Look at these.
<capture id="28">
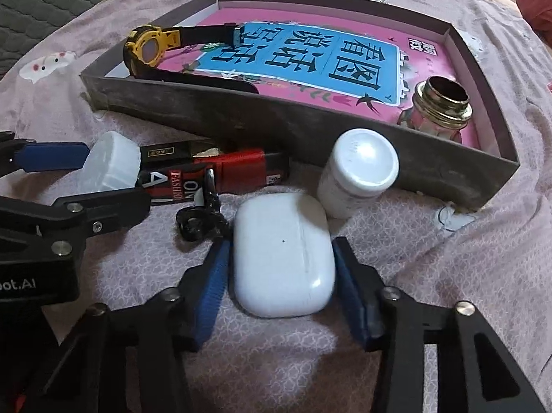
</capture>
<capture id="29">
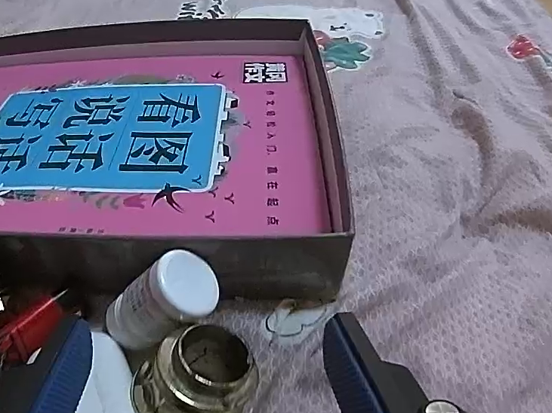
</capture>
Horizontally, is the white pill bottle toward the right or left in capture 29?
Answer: Left
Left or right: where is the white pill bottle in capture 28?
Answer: Right
